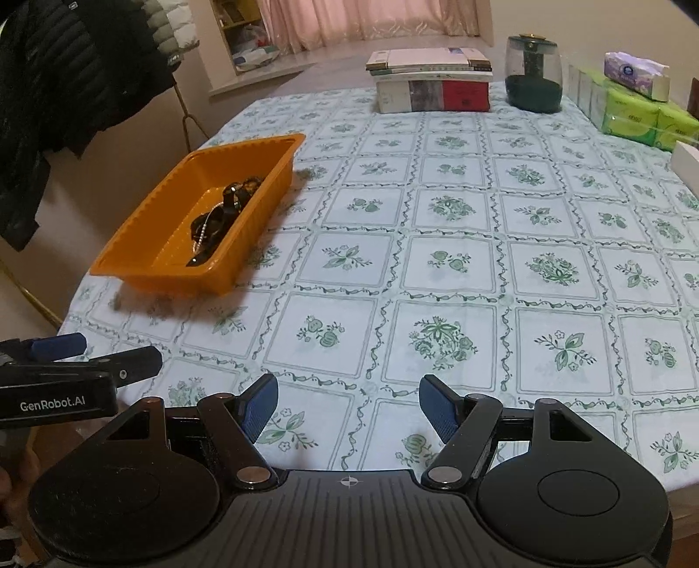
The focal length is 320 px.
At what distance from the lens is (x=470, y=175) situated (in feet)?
1.21

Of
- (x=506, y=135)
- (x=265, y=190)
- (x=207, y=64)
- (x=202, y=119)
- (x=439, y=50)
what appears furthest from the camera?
(x=202, y=119)

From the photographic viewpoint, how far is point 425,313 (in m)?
0.26

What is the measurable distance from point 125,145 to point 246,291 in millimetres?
1482

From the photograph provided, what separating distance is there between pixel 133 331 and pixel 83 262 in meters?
1.26

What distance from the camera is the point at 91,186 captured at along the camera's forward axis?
105.4 cm

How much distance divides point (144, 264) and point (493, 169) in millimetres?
475

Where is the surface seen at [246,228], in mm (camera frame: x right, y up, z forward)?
(-107, 76, 322)

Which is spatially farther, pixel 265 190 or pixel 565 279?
pixel 265 190

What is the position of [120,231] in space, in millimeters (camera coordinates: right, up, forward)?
(-294, 89, 336)

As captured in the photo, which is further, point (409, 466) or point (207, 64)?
point (207, 64)

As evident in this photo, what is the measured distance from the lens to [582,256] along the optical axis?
0.26m

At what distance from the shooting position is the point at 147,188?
1371 millimetres

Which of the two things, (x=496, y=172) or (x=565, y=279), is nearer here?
(x=565, y=279)

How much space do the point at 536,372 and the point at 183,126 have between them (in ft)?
6.02

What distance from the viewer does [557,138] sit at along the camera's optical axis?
39.7cm

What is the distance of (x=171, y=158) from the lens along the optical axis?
4.778ft

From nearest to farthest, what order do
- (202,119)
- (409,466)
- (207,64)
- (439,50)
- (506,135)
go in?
(409,466) → (506,135) → (439,50) → (207,64) → (202,119)

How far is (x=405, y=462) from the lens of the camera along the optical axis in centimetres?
19.0

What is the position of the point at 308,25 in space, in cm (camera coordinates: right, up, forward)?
(-26.9, 180.0, 154.2)

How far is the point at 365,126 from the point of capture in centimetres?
52.4

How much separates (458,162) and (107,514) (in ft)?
1.52

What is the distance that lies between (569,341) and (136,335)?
1.383ft
